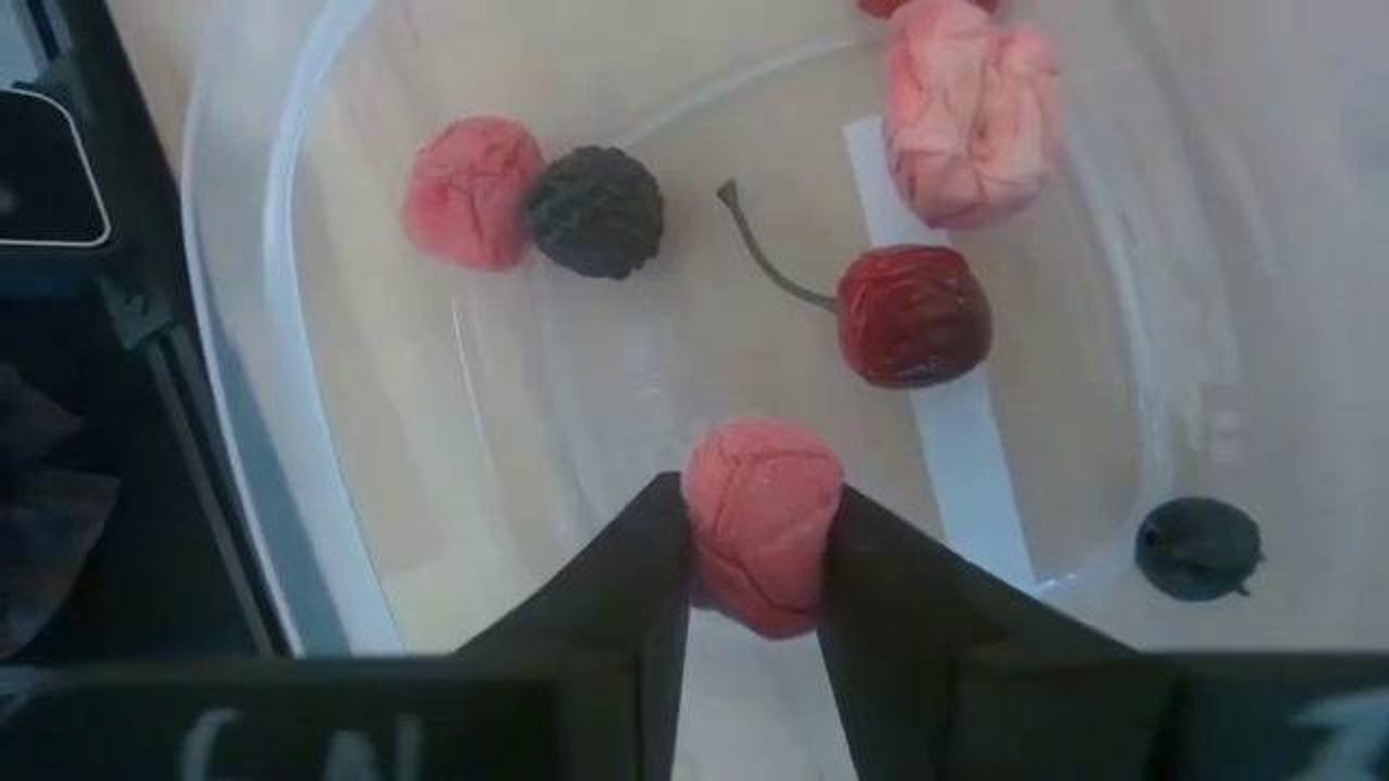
<question>If a tool sweeps the small dark berry at (1194, 545) leftward in the camera image, does the small dark berry at (1194, 545) get closer to the dark blackberry?</question>
<answer>yes</answer>
<question>If the robot grabbed at the view's centre and missed the red cherry at (912, 315), which way should the next attempt move, right or left?</question>
<answer>right</answer>
<question>Which way would you flick the pink raspberry, left or right from the camera's view, to shrink its gap to the larger pale pink berry at (971, 105)?</question>
<answer>right</answer>
<question>If a cloth is pulled across the picture starting from the right edge, which gets covered first: the dark blackberry or the larger pale pink berry at (971, 105)?</question>
<answer>the larger pale pink berry</answer>
<question>If this photo were printed on thin paper and viewed from the front, which side would the red cherry at (912, 315) be on, left or right?</question>
<answer>right</answer>
<question>If motion from the pink raspberry's position to the small dark berry at (1194, 545)'s position continued one more equal step, would it end up to the left or right of the small dark berry at (1194, 545)?</question>
<answer>right</answer>
